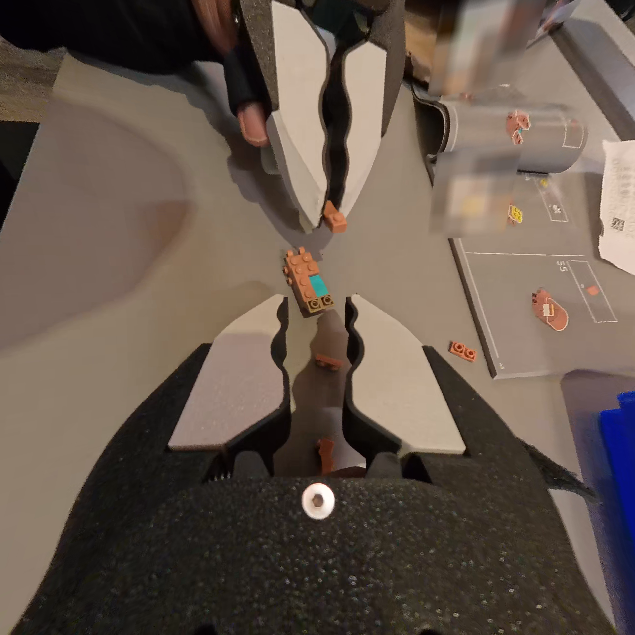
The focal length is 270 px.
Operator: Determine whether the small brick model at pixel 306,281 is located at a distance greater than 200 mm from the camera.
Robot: No.
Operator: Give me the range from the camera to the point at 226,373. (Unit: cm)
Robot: 8.1 cm.
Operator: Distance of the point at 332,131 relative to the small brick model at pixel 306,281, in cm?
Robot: 8.8 cm.
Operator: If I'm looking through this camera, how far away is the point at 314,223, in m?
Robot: 0.151 m.
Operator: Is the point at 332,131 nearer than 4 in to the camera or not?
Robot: No.
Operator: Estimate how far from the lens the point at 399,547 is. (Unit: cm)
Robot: 4.4 cm.
